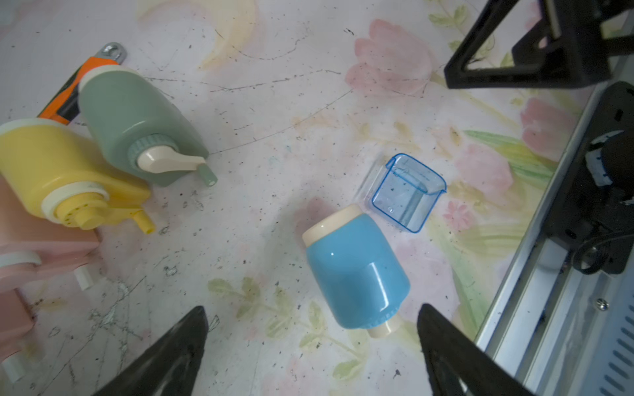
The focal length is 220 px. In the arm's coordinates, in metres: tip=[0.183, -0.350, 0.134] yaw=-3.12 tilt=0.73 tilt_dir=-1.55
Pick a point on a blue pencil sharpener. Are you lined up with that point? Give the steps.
Blue pencil sharpener: at (353, 274)
Going straight down, the gripper lands at: (313, 283)
Error right in the image ~ 0.025 m
Error up in the image ~ 0.013 m
Image right, in the arm's axes = (cos(yaw), sin(yaw)) = (cos(-3.12), sin(-3.12)) = (-1.000, -0.022)
Image up, in the arm's axes = (-sin(yaw), cos(yaw)) = (0.022, -1.000)
Move = error right * image right + error up * image up = 0.025 * (-1.000, -0.022) + 0.013 * (0.022, -1.000) = (-0.025, -0.014) m
New position = tip + move = (0.183, -0.350) + (-0.025, -0.014) = (0.158, -0.364) m
Distance to move = sqrt((-0.025)**2 + (-0.014)**2) = 0.029 m
Lined up (within 0.02 m)? 0.029 >= 0.02, so no
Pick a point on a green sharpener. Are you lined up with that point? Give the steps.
Green sharpener: at (137, 119)
Going straight down, the gripper lands at: (313, 283)
Error right in the image ~ -0.127 m
Error up in the image ~ 0.113 m
Image right, in the arm's axes = (cos(yaw), sin(yaw)) = (cos(-3.12), sin(-3.12)) = (-1.000, -0.022)
Image up, in the arm's axes = (-sin(yaw), cos(yaw)) = (0.022, -1.000)
Move = error right * image right + error up * image up = -0.127 * (-1.000, -0.022) + 0.113 * (0.022, -1.000) = (0.129, -0.110) m
New position = tip + move = (0.183, -0.350) + (0.129, -0.110) = (0.312, -0.460) m
Distance to move = sqrt(0.129**2 + (-0.110)**2) = 0.170 m
Lined up (within 0.02 m)? 0.170 >= 0.02, so no
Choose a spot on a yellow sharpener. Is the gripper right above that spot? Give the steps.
Yellow sharpener: at (58, 172)
Going straight down, the gripper lands at: (313, 283)
Error right in the image ~ -0.176 m
Error up in the image ~ 0.077 m
Image right, in the arm's axes = (cos(yaw), sin(yaw)) = (cos(-3.12), sin(-3.12)) = (-1.000, -0.022)
Image up, in the arm's axes = (-sin(yaw), cos(yaw)) = (0.022, -1.000)
Move = error right * image right + error up * image up = -0.176 * (-1.000, -0.022) + 0.077 * (0.022, -1.000) = (0.178, -0.073) m
New position = tip + move = (0.183, -0.350) + (0.178, -0.073) = (0.361, -0.423) m
Distance to move = sqrt(0.178**2 + (-0.073)**2) = 0.192 m
Lined up (within 0.02 m)? 0.192 >= 0.02, so no
